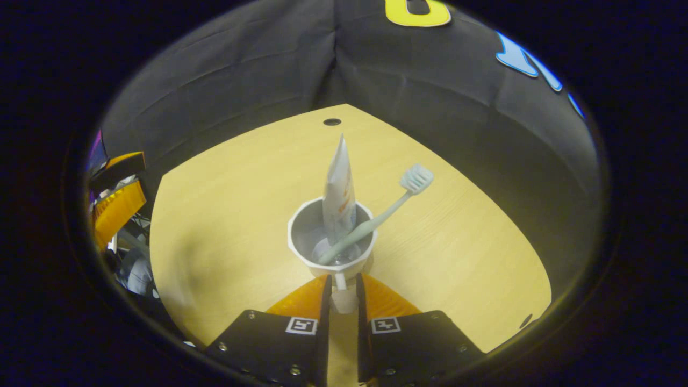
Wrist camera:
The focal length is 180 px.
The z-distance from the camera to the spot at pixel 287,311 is 8.3 cm.
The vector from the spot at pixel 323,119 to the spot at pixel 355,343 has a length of 58.1 cm.
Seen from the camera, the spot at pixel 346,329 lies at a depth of 17.1 cm.
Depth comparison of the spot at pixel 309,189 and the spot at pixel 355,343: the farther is the spot at pixel 309,189.
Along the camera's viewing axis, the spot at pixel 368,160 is 34.5 cm out.
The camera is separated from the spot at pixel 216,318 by 17.3 cm.
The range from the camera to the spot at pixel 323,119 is 46.0 cm.
